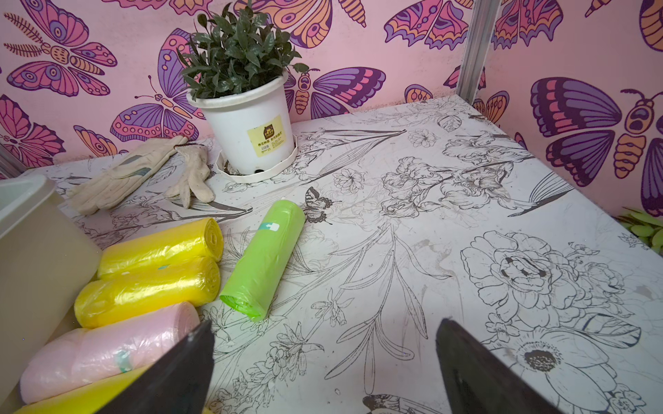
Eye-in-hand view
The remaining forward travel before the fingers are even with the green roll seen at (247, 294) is 10.2 centimeters.
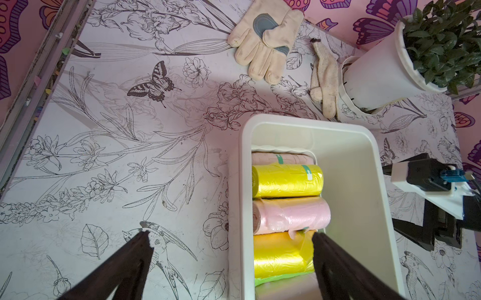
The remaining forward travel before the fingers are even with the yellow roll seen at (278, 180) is 14.3 centimeters.
